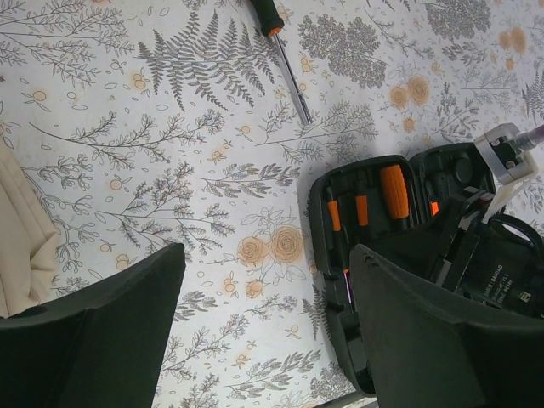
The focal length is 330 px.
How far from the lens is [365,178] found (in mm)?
379

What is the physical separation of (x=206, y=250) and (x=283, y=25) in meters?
0.243

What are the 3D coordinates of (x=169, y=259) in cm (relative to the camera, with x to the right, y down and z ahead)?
(-4.0, 2.0, 12.6)

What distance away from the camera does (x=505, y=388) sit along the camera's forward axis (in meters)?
0.055

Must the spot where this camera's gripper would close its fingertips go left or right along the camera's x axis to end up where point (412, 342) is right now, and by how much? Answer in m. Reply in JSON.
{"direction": "right", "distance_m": 0.039}

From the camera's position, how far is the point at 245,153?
0.336 m

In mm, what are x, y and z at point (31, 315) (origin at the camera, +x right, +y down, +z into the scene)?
(-52, 23, 70)

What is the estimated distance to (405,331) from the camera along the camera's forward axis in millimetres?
87

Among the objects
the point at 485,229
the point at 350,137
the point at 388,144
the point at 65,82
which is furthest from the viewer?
the point at 388,144

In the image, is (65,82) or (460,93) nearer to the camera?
(65,82)

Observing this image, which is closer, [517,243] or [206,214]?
[517,243]

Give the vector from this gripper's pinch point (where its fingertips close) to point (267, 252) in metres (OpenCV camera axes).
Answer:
(-0.003, 0.027, 0.193)

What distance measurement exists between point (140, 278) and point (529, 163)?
25.5 cm

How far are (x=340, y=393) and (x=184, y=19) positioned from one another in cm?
42.8

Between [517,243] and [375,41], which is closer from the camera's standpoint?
[517,243]

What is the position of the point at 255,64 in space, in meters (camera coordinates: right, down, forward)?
(-0.019, -0.151, 0.345)

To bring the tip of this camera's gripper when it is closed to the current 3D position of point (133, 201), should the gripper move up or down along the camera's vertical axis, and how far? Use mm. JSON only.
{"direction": "up", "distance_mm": 24}

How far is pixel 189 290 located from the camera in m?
0.307

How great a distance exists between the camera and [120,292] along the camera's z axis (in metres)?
0.088

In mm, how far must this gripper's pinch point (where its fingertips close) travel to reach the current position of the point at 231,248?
182

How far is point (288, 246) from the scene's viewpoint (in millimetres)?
353

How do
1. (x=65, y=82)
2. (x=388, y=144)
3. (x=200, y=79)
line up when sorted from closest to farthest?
(x=65, y=82), (x=200, y=79), (x=388, y=144)

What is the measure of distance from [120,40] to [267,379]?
13.85 inches

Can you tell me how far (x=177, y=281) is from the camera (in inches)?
5.41

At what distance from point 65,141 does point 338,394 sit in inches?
14.84

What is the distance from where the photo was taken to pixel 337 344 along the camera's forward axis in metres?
0.353

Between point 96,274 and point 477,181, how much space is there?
482mm
